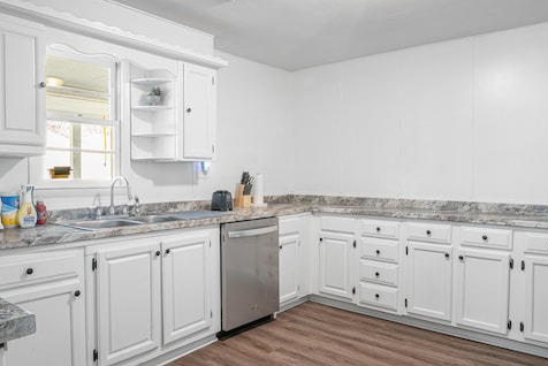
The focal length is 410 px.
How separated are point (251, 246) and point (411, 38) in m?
2.37

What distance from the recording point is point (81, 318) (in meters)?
2.23

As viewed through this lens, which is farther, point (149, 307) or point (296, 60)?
point (296, 60)

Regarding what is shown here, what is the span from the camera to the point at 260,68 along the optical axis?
457 centimetres

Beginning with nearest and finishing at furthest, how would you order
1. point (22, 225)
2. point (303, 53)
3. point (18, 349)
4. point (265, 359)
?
point (18, 349)
point (22, 225)
point (265, 359)
point (303, 53)

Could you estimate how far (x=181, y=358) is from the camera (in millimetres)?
2850

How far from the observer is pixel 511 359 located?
301cm

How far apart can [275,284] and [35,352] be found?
2.02 meters

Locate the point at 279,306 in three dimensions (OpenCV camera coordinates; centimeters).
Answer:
(4, 110, 367)

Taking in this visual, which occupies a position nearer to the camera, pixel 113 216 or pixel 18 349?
pixel 18 349

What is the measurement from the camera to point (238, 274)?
3261mm

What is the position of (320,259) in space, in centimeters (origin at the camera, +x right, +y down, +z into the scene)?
(46, 76, 412)

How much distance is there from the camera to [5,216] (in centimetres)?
236

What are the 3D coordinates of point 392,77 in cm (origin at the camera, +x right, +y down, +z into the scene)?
(118, -106, 422)

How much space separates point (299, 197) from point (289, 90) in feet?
4.24

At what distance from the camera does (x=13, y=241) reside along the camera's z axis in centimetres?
193

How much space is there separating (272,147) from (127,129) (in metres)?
1.93

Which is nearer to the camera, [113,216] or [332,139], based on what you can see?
[113,216]

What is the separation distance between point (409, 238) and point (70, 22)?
119 inches

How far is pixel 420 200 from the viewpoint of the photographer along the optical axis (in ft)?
13.2

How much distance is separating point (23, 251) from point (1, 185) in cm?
70

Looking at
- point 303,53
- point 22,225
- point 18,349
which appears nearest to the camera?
point 18,349

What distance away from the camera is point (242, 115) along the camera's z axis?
14.2 feet
